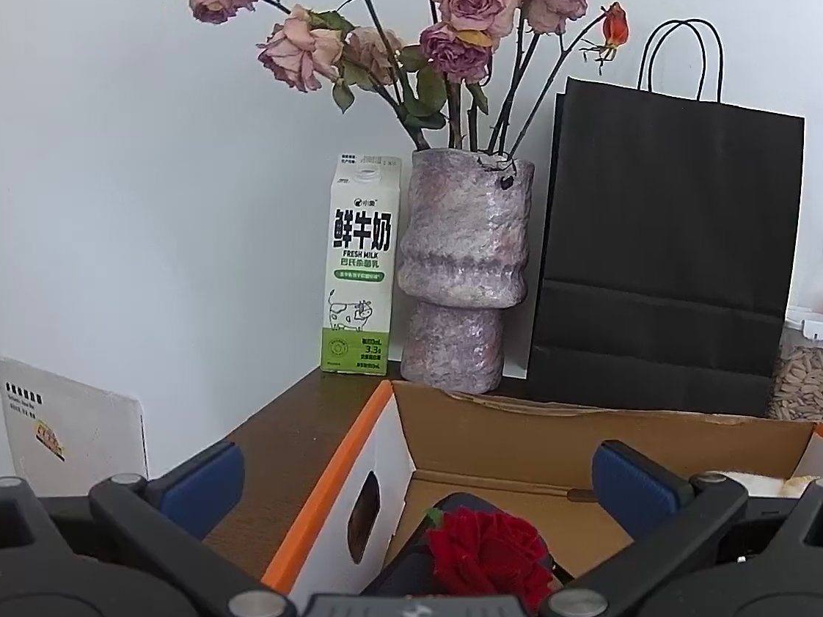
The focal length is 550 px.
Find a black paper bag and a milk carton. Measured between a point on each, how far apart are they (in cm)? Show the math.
Black paper bag: pixel (674, 198), depth ≈ 47.2 cm
Milk carton: pixel (364, 191), depth ≈ 54.7 cm
Offset across the image ≈ 29.7 cm
Depth offset = 54.7 - 47.2 = 7.5 cm
Total distance = √(offset across the image² + depth offset²) = √(29.7² + 7.5²) = 30.6 cm
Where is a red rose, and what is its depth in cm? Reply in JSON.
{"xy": [483, 552], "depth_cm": 19.0}
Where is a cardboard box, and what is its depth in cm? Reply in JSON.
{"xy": [417, 443], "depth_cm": 36.5}
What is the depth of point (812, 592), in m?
0.05
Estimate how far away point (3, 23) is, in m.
0.73
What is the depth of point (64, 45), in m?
0.70
